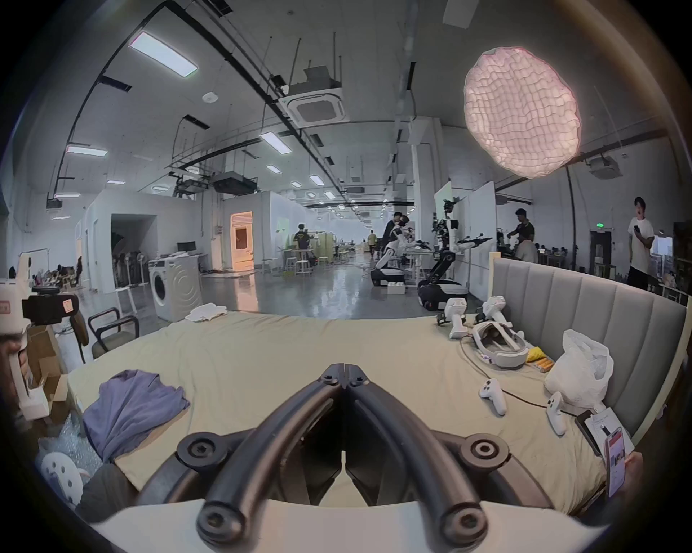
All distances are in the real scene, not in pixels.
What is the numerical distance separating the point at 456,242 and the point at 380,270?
6.163 ft

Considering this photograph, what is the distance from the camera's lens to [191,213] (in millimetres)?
5986

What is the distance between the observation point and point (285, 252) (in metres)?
6.984

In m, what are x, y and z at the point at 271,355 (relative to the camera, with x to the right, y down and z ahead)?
(-0.295, 0.311, 0.740)

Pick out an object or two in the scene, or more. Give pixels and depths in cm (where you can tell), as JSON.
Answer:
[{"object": "shirt", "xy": [131, 410]}, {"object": "bed", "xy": [300, 347], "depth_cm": 80.9}]

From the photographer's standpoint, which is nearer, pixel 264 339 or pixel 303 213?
pixel 264 339

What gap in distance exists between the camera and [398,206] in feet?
22.622

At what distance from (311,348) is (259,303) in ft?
9.281

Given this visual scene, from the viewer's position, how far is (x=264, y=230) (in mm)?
6716

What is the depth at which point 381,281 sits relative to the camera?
406.7cm

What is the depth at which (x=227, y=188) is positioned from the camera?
5927 mm

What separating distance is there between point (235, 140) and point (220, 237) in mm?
3597

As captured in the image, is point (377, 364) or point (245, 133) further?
point (245, 133)

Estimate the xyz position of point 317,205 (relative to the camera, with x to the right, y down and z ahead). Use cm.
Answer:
(-107.7, -265.2, 726.1)

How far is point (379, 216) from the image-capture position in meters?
7.067

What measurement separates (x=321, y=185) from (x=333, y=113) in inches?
181.44

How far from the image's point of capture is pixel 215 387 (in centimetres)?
50.0

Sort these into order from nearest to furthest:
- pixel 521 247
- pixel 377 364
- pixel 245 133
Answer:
1. pixel 377 364
2. pixel 521 247
3. pixel 245 133
